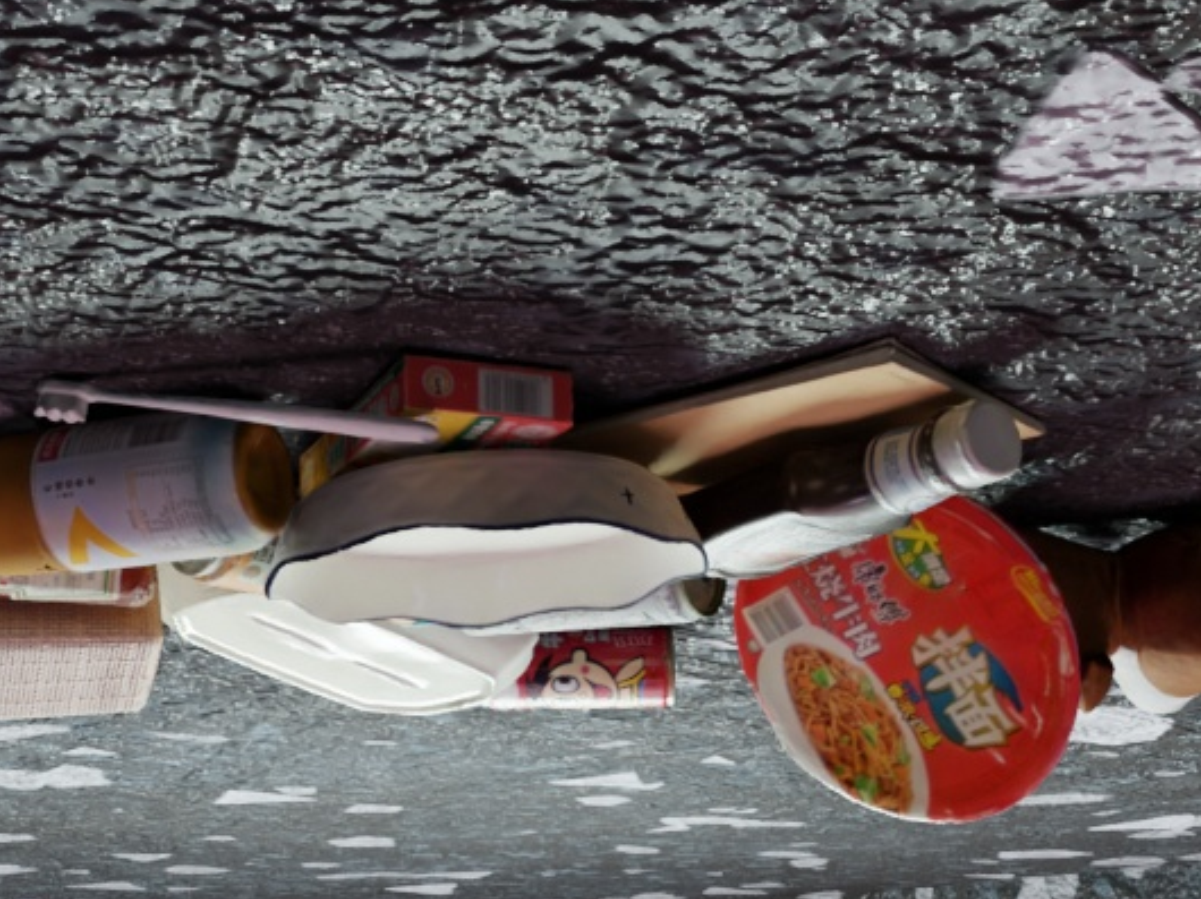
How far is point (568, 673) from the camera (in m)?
1.351
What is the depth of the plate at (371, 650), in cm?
121.9
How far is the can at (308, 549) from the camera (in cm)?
105.8
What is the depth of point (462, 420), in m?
0.925
